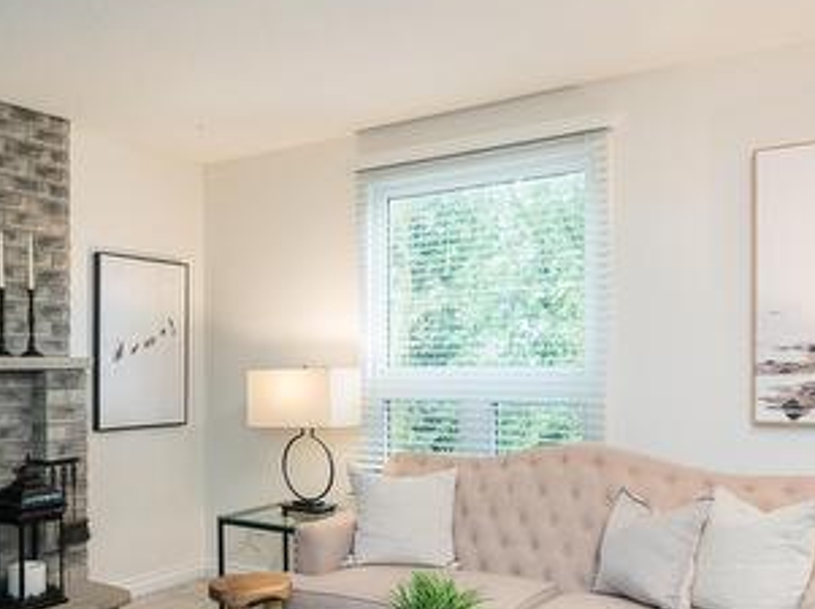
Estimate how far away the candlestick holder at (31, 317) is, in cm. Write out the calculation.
Endpoints: (32, 286), (32, 357)
Real size ≈ 33.2 cm
Size in the image = 357 − 286 = 71 px
Focal length ≈ 820 px
Depth = focal length × real size / size in the image = 820 × 33.2 / 71 = 383.4 cm
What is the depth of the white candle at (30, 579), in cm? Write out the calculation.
Endpoints: (6, 579), (47, 579)
Real size ≈ 18.0 cm
Size in the image = 47 − 6 = 41 px
Depth = focal length × real size / size in the image = 820 × 18.0 / 41 = 360.0 cm
